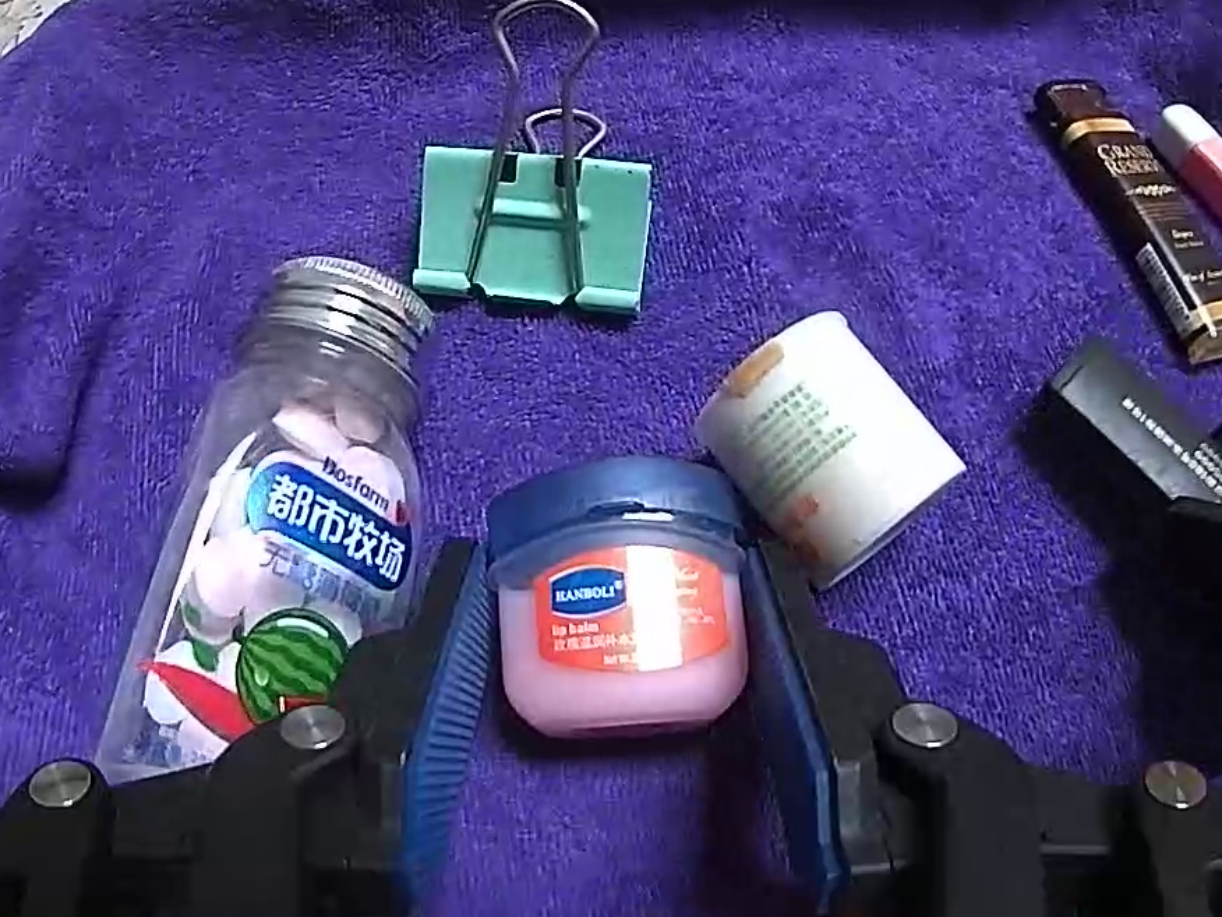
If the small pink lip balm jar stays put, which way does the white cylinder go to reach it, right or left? left
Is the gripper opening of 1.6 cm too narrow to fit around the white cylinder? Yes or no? yes
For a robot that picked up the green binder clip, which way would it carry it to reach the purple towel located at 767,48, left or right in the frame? right
